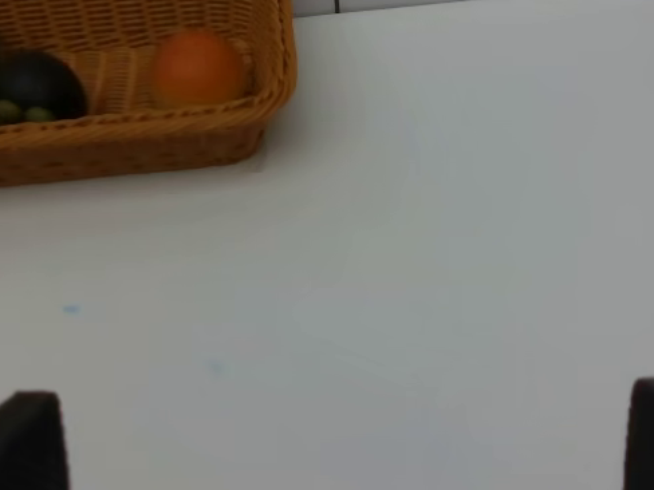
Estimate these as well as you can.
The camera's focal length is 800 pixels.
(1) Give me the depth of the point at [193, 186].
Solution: approximately 54 centimeters
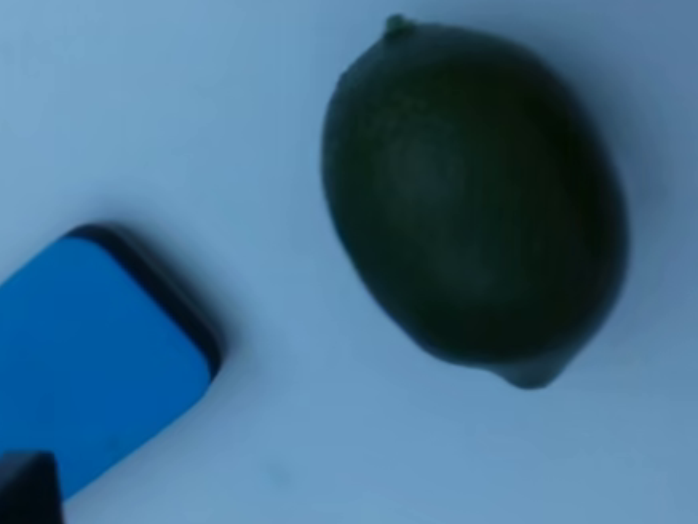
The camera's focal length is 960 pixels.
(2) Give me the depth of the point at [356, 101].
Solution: approximately 21 centimeters
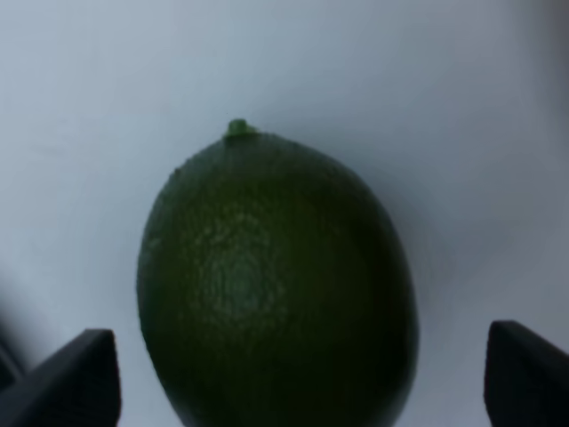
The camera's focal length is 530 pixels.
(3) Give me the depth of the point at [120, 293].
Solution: approximately 15 centimeters
